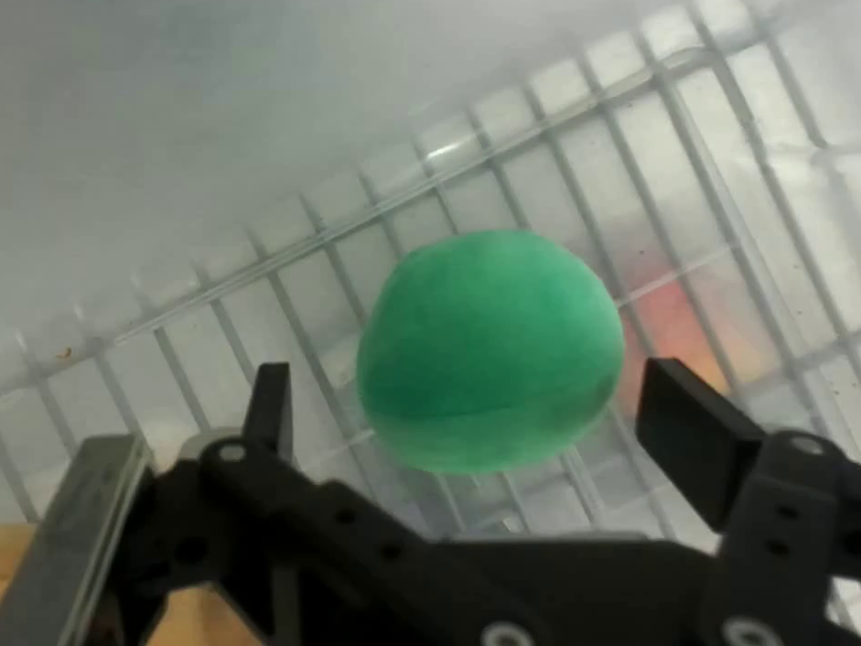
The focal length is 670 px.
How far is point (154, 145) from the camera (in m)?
0.202
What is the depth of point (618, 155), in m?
0.210
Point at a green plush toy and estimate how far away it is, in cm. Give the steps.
Pixel: (491, 353)
Opposite edges: (356, 360), (624, 342)
Apparent span = √((624 − 356)² + (360 − 342)²) = 269 px
Real span ≈ 6.4 cm
Depth = focal length × real span ÷ apparent span = 670 × 6.4 ÷ 269 = 15.9 cm
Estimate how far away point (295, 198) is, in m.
0.206
